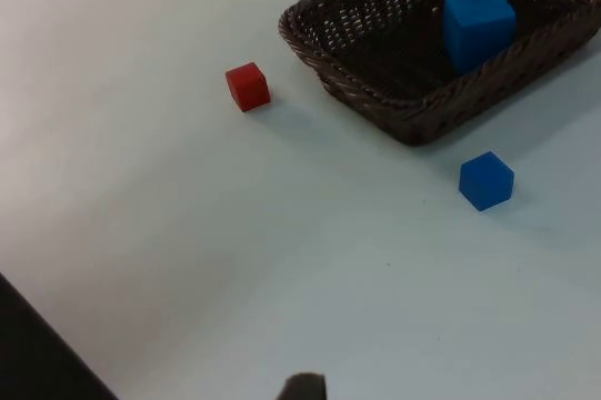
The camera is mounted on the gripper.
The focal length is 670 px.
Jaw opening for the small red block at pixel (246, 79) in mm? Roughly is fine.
~32 mm.
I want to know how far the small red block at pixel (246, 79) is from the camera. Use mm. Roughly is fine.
~612 mm.
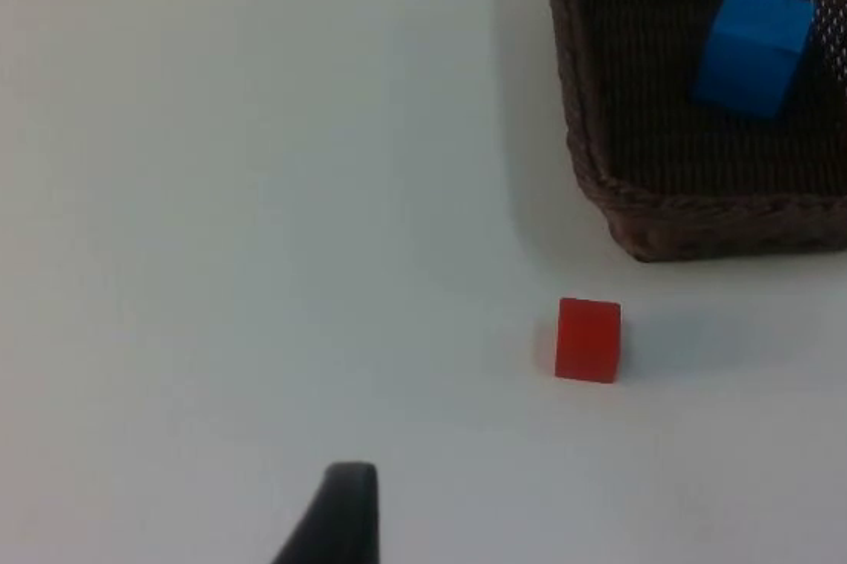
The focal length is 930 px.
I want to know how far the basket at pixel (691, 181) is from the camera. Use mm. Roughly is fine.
~528 mm.
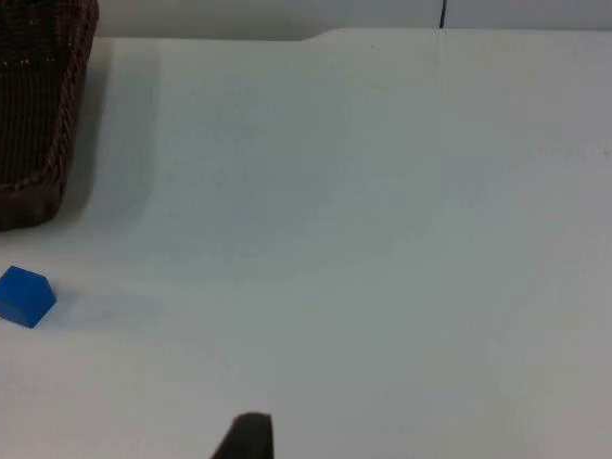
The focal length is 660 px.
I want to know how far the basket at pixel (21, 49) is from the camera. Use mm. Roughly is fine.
~671 mm.
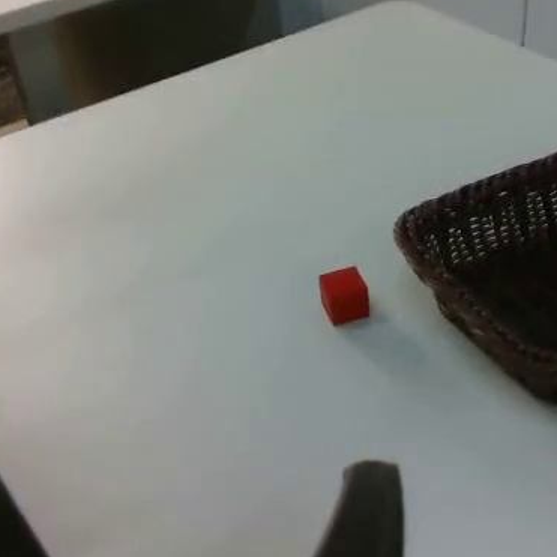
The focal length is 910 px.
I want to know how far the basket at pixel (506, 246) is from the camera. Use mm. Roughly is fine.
~703 mm.
